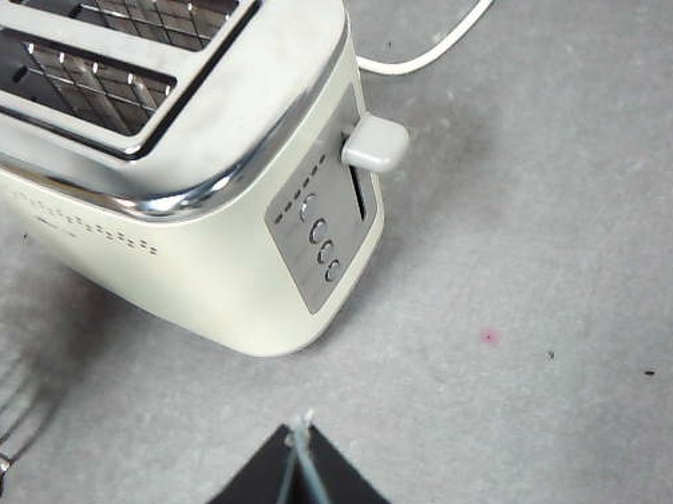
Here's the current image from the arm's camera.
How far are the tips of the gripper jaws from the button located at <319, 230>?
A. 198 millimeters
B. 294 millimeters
A
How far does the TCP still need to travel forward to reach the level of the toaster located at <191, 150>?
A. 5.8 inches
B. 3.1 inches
A
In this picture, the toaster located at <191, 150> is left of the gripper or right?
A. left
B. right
A
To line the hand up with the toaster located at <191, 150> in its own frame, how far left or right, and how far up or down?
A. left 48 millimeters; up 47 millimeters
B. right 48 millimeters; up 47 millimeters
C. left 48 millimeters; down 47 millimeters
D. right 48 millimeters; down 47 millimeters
A
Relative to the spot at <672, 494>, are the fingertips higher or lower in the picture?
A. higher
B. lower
A
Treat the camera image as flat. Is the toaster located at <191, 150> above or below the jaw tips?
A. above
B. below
A
